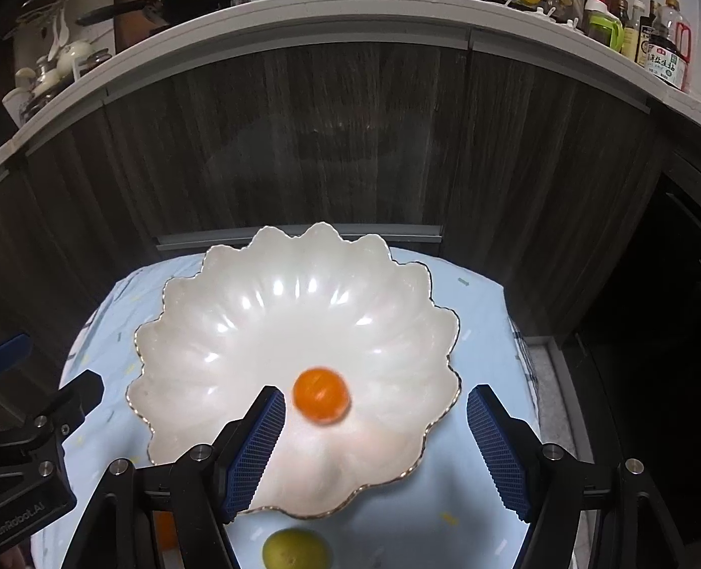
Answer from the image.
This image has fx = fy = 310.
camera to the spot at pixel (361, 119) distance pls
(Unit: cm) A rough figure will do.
40 centimetres

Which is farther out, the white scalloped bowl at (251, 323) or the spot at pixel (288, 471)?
the white scalloped bowl at (251, 323)

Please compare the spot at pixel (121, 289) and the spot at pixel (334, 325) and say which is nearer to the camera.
the spot at pixel (334, 325)

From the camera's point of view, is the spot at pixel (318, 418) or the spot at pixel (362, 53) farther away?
the spot at pixel (362, 53)

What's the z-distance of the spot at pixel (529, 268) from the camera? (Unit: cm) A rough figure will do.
57 centimetres

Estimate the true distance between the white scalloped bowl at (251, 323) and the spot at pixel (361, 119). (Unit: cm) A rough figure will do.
31 centimetres

